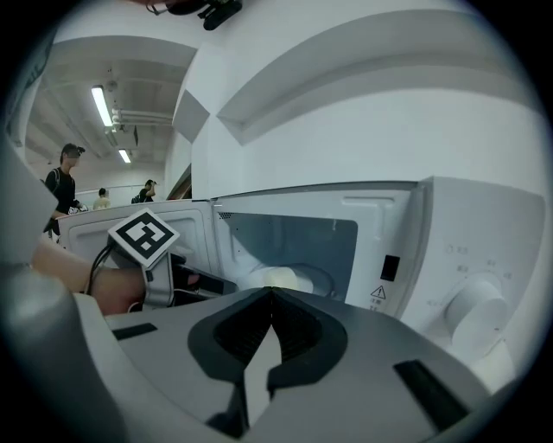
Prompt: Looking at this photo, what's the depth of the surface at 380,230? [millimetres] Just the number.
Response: 85

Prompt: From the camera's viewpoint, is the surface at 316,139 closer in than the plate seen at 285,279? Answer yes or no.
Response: No

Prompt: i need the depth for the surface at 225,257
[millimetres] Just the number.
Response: 309

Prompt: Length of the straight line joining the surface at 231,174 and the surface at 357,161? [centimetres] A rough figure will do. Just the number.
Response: 55

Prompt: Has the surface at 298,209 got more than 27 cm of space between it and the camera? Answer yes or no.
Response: No

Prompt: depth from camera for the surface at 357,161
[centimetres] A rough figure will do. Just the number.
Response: 31

